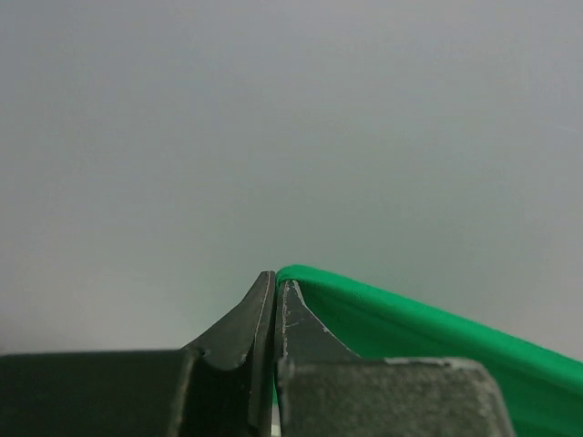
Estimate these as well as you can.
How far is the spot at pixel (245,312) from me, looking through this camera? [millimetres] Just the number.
97
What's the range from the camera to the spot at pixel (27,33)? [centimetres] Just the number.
30.8
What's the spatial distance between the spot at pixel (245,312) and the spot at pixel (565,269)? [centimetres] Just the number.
62.8
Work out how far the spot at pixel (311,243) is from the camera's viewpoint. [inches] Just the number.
18.4
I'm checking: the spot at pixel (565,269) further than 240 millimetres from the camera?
Yes.
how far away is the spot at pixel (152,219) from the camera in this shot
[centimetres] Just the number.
42.2
